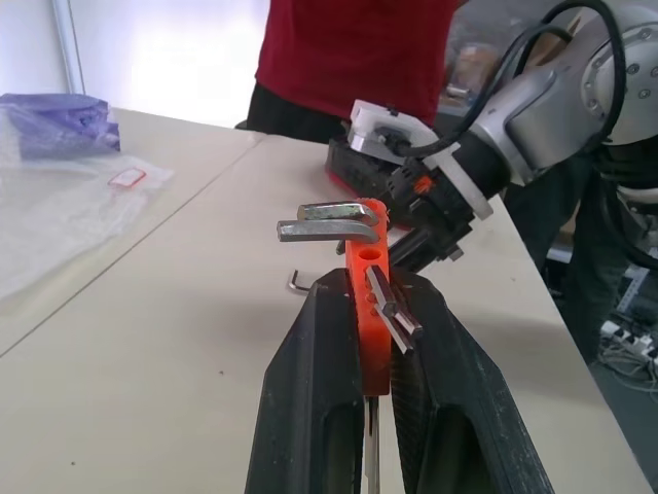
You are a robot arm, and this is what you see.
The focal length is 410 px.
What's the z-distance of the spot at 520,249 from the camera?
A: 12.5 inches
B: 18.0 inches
B

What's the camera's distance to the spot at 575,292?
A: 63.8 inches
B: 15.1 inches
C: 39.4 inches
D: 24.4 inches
C

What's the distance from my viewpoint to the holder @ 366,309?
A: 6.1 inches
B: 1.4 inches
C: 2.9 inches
C

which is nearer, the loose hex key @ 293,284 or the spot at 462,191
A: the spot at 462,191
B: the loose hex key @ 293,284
A

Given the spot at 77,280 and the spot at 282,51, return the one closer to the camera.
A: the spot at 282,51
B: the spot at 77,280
B

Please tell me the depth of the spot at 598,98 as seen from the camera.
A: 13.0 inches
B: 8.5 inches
B

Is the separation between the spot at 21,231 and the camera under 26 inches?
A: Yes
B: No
A

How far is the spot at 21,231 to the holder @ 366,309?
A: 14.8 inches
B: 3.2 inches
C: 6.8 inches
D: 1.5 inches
A

